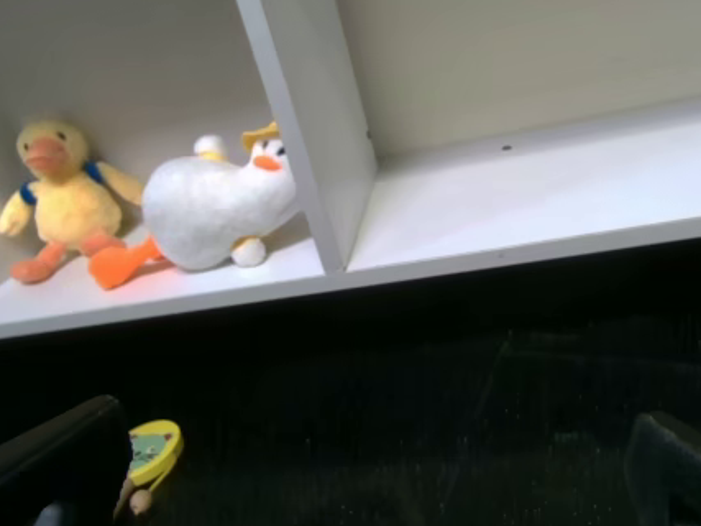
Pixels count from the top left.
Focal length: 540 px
Input: Which side of the yellow duck plush located at x=68, y=201, left or right, should a spoon go if it must sit between the yellow duck plush located at x=68, y=201 and the white goose plush located at x=217, y=203 in the picture? Format: JSON
Output: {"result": "right"}
Input: If this photo were flipped vertically, would the white goose plush located at x=217, y=203 appear on the left or right side of the gripper? Format: JSON
Output: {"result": "left"}
Input: Suppose the yellow duck plush located at x=68, y=201 gets bumped rightward in the photo. Does that move it toward the centre? Format: JSON
Output: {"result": "yes"}
